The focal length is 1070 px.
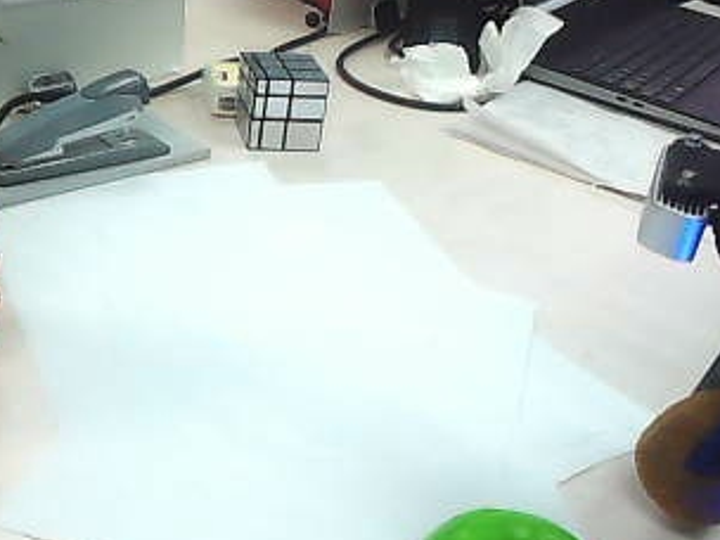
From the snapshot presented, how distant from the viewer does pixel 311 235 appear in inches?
28.16

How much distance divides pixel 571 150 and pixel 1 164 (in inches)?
17.98

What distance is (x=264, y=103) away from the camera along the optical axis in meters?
0.806

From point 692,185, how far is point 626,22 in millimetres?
808

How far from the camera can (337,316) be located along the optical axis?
0.632 metres

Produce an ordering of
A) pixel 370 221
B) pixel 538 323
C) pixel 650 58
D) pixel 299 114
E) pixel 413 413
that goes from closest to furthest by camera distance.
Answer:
1. pixel 413 413
2. pixel 538 323
3. pixel 370 221
4. pixel 299 114
5. pixel 650 58

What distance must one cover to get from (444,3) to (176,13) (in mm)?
326

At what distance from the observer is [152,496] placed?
18.79 inches

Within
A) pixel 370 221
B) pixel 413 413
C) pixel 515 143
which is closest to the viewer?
pixel 413 413

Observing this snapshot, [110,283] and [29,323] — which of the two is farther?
[110,283]

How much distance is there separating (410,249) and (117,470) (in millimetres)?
291

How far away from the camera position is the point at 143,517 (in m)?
0.466

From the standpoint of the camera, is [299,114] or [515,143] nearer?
[299,114]

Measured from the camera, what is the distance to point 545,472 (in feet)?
1.769

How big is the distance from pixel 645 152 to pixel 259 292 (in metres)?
0.424

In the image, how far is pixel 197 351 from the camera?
0.581m

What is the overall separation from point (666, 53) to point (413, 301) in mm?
591

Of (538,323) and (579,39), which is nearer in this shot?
(538,323)

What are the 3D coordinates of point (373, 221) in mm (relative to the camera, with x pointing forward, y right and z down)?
(746, 9, -34)

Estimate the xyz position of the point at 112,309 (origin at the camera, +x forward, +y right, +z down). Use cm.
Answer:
(60.3, -14.0, 2.2)

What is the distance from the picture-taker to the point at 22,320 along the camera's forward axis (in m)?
0.580

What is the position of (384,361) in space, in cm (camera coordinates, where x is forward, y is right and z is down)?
(60.0, 1.4, 5.1)

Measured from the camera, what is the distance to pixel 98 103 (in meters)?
0.729
